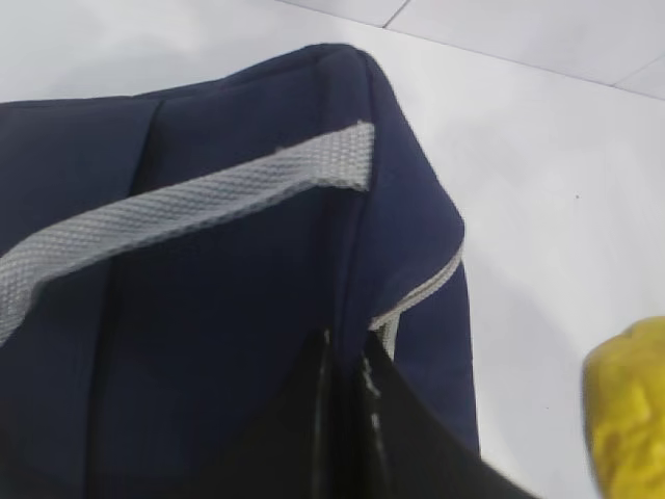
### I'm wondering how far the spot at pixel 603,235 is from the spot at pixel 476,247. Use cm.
Approximately 21.1 centimetres.

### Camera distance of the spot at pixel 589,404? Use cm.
Approximately 46.7 centimetres.

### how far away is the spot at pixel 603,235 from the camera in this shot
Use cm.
Approximately 59.1 centimetres.

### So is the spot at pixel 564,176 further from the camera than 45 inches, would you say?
No.

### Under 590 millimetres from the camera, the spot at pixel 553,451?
Yes.

